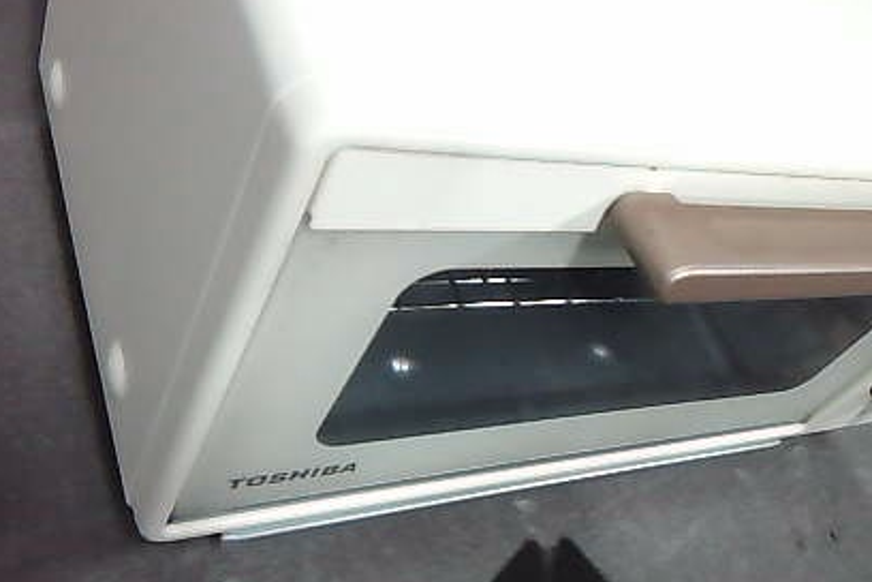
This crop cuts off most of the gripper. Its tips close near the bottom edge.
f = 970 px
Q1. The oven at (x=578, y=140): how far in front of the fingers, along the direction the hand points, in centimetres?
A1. 10.8

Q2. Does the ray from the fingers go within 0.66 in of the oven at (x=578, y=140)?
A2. No.

